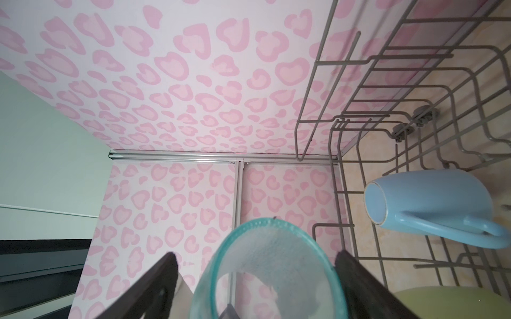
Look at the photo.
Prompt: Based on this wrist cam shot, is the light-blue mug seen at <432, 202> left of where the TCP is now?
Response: no

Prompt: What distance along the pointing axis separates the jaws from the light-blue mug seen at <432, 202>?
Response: The light-blue mug seen at <432, 202>: 10.3 cm.

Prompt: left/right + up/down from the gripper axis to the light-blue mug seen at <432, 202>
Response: Go 21.1 cm to the right and 4.7 cm down.

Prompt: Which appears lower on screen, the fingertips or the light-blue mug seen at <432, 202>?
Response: The fingertips are lower in the shot.

